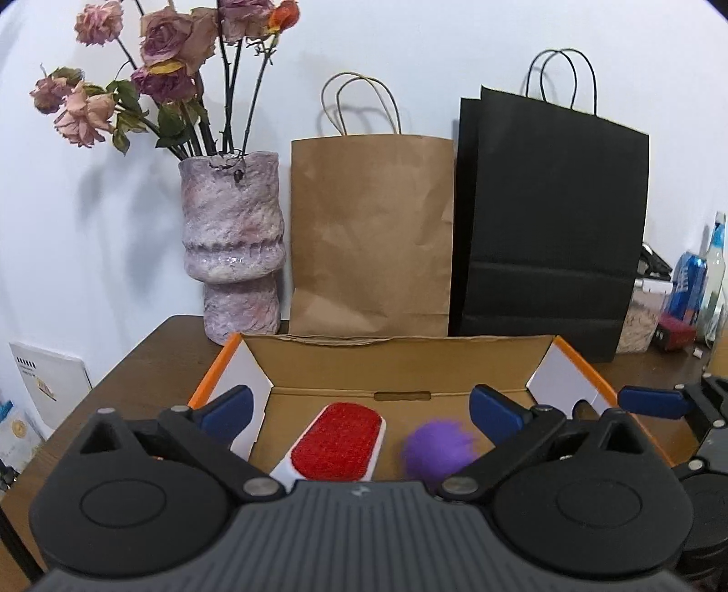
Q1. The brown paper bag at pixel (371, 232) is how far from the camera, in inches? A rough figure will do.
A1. Roughly 16in

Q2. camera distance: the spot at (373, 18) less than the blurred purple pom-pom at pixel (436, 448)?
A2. Nope

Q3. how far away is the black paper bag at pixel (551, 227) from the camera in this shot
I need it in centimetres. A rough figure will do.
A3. Roughly 34cm

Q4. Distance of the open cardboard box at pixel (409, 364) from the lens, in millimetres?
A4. Roughly 326mm

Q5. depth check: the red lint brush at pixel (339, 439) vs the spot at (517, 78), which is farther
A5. The spot at (517, 78)

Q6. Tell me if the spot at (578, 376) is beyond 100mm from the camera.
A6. Yep

